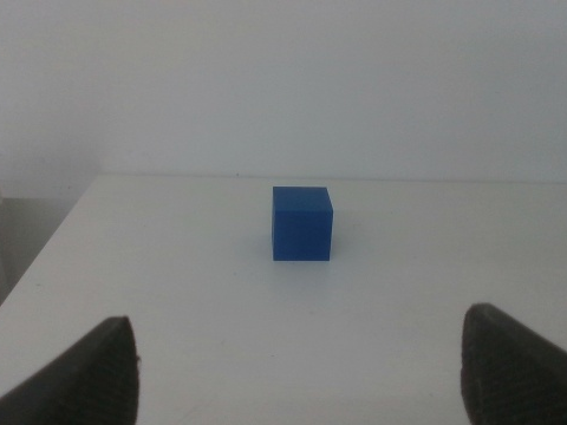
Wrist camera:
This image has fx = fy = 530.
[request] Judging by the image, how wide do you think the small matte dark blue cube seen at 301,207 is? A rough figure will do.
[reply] approx. 51 mm
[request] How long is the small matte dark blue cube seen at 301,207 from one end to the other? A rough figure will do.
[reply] approx. 72 mm
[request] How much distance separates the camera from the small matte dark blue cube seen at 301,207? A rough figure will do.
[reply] approx. 473 mm
